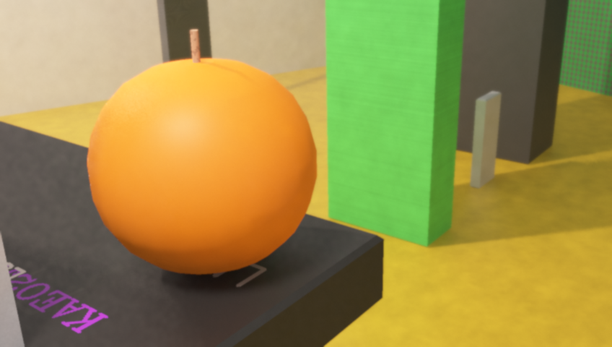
Query: Is the separation between point <242, 179> and the camera under 10 centimeters?
(A) No
(B) Yes
Result: A
Query: Is point <142, 56> more than 160 centimeters from where the picture was taken?
(A) Yes
(B) No
Result: A
Query: Compute the depth of point <556, 147> in camera coordinates.
(A) 246.4 centimeters
(B) 140.1 centimeters
Result: A
